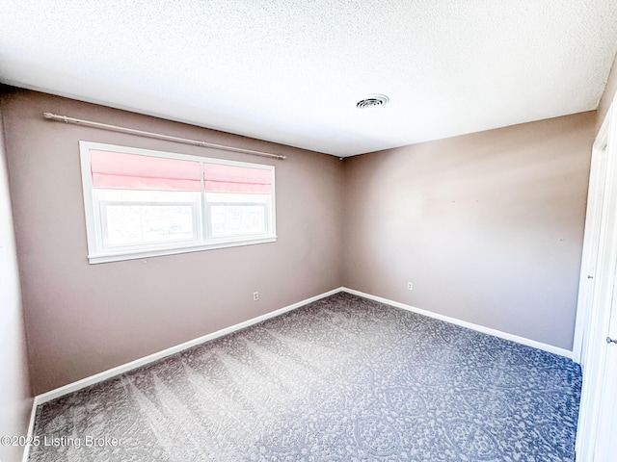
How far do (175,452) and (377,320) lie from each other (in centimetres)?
247

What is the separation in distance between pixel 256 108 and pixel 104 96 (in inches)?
45.8

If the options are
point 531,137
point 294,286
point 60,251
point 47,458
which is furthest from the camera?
point 294,286

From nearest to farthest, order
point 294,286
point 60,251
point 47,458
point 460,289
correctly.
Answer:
point 47,458 → point 60,251 → point 460,289 → point 294,286

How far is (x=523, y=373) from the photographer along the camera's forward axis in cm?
221

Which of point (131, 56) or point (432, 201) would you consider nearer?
point (131, 56)

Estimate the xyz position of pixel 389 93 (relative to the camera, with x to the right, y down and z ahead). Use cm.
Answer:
(63, -106, 191)

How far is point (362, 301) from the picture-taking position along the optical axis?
3961 mm

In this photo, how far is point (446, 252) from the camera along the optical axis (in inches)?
127

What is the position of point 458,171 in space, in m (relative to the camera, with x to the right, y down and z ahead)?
(1.84, -0.73, 3.04)

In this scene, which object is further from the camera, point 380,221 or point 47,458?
point 380,221

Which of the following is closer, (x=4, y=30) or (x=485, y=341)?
(x=4, y=30)

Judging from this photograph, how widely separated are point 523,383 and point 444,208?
1925 millimetres

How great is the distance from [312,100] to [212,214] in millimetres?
1655

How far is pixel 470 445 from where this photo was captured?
1557 mm

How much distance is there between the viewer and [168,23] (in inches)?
46.6

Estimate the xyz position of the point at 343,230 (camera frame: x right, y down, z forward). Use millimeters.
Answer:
(623, -9, 4402)

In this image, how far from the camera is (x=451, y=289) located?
10.5 ft

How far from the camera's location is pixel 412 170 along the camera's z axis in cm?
346

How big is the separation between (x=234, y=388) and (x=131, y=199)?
1.92 metres

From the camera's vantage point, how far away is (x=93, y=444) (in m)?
1.60

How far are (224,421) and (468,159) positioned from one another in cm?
354

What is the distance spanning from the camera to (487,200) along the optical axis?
286cm
